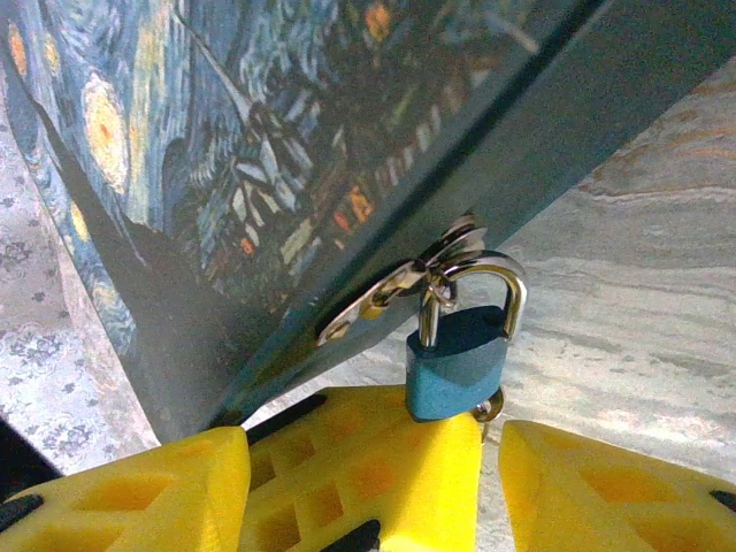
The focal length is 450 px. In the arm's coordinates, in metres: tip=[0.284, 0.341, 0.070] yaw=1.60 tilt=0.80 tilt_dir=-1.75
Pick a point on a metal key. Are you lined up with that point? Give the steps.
Metal key: at (492, 405)
Going straight down, the gripper lands at: (429, 409)
Gap right in the picture ~ 0.004 m
Gap up in the picture ~ -0.008 m
Picture right, in the arm's axes = (cos(yaw), sin(yaw)) = (cos(1.60), sin(1.60)) = (-0.029, 1.000)
Picture up, in the arm's axes = (-sin(yaw), cos(yaw)) = (-1.000, -0.029)
Move = gap right * picture right + gap up * picture up = 0.004 * (-0.029, 1.000) + (-0.008) * (-1.000, -0.029) = (0.008, 0.004) m
Target = tip + move = (0.284, 0.341) + (0.008, 0.004) = (0.292, 0.345) m
Distance to move = sqrt(0.008**2 + 0.004**2) = 0.009 m
Lined up (within 0.02 m)? 0.009 < 0.02, so yes
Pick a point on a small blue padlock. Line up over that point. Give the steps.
Small blue padlock: at (454, 362)
Going straight down, the gripper lands at: (429, 409)
Gap right in the picture ~ 0.006 m
Gap up in the picture ~ 0.015 m
Picture right, in the arm's axes = (cos(yaw), sin(yaw)) = (cos(1.60), sin(1.60)) = (-0.029, 1.000)
Picture up, in the arm's axes = (-sin(yaw), cos(yaw)) = (-1.000, -0.029)
Move = gap right * picture right + gap up * picture up = 0.006 * (-0.029, 1.000) + 0.015 * (-1.000, -0.029) = (-0.015, 0.006) m
Target = tip + move = (0.284, 0.341) + (-0.015, 0.006) = (0.269, 0.347) m
Distance to move = sqrt((-0.015)**2 + 0.006**2) = 0.016 m
Lined up to begin with (within 0.02 m)? 0.016 < 0.02, so yes
